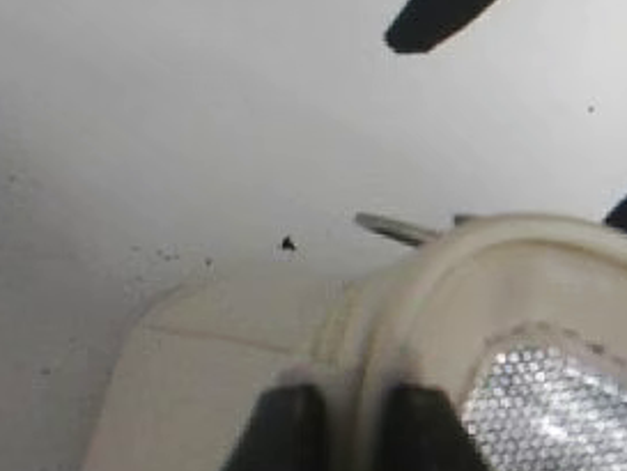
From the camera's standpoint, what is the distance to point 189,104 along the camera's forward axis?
0.27 metres

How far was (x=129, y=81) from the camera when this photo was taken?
0.26 meters

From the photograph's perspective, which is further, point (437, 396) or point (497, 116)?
point (497, 116)

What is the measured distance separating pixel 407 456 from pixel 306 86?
0.606 feet

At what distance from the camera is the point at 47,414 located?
25.4 cm

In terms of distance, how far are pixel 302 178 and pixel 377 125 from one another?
24mm

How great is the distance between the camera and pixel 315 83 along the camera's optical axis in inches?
10.93

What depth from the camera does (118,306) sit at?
260 mm

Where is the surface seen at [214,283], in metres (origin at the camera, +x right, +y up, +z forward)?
(-0.023, -0.011, 0.261)

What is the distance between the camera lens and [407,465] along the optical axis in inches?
3.94

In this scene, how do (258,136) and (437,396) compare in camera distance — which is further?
(258,136)

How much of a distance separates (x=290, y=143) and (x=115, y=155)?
1.67 inches

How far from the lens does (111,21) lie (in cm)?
26.4

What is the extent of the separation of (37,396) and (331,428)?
0.519ft

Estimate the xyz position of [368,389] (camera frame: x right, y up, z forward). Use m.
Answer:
(0.005, -0.014, 0.103)

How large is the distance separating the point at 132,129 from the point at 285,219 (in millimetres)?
43

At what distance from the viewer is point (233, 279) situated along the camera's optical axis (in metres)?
0.26

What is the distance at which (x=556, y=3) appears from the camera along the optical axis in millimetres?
299

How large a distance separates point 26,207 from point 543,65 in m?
0.14

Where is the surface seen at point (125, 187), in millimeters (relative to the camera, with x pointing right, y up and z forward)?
(-44, 11, 262)

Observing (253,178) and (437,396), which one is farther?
(253,178)
